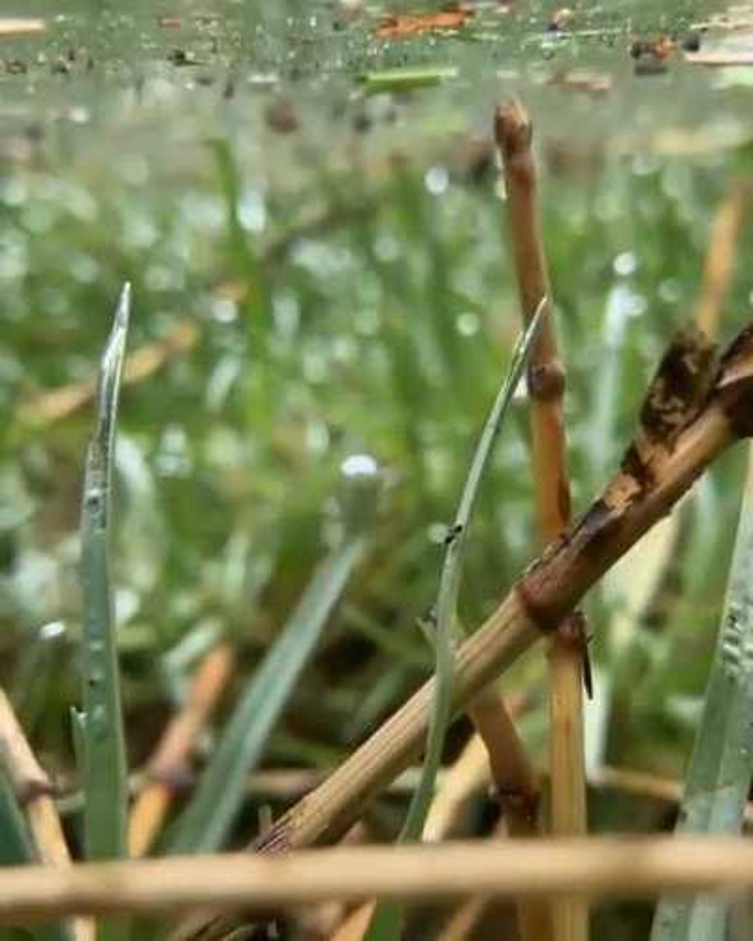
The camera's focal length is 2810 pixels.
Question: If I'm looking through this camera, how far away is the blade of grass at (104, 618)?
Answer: Roughly 21.1 centimeters.

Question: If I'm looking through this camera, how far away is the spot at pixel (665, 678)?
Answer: Roughly 31.3 centimeters.

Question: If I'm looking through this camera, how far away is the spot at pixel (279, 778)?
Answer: Roughly 30.2 centimeters.

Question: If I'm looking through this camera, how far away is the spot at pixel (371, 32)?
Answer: Roughly 30.3 centimeters.

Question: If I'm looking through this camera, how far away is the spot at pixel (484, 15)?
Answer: Roughly 29.5 centimeters.

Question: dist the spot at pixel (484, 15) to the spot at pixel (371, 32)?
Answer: Just about 1.5 centimeters.

